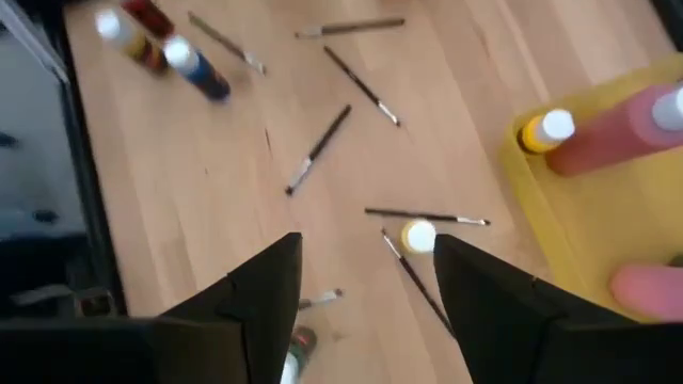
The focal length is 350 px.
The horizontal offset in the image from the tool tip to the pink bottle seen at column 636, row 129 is 21 cm to the right.
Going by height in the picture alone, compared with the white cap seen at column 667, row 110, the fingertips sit lower.
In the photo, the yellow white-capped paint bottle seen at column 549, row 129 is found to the right of the gripper.
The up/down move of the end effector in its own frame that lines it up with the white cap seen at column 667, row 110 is 2 cm up.
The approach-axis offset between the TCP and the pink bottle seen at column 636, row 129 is 16 cm.
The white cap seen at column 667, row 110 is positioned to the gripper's right.
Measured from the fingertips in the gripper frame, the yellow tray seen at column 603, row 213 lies 28 cm to the right, 10 cm down and 25 cm forward.
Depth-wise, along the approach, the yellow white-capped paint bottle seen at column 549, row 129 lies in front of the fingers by 20 cm.
